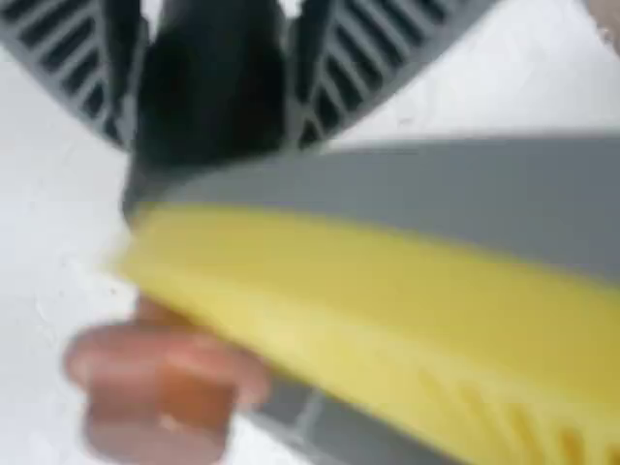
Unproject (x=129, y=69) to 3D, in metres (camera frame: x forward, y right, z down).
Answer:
(0.082, -0.036, -0.031)

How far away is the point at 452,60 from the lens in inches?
12.21

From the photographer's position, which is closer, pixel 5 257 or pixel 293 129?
pixel 293 129

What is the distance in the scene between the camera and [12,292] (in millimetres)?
231

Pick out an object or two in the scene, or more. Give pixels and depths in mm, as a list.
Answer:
- black sleeve [208, 67]: 82 mm

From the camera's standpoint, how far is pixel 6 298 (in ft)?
0.752

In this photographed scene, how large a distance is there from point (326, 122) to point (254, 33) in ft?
0.077

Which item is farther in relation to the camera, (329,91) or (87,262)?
(87,262)

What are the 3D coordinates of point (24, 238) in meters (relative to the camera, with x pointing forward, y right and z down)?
(0.245, -0.166, 0.003)

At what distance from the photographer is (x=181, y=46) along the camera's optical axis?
8.4 centimetres

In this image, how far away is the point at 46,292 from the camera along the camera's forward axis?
0.231m

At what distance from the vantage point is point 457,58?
31.0 cm

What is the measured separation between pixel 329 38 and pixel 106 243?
21.5 cm

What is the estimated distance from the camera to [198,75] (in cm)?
8.2

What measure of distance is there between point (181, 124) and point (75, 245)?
200 millimetres

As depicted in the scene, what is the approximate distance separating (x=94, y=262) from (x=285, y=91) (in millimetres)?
195

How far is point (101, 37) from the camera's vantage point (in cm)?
7.2
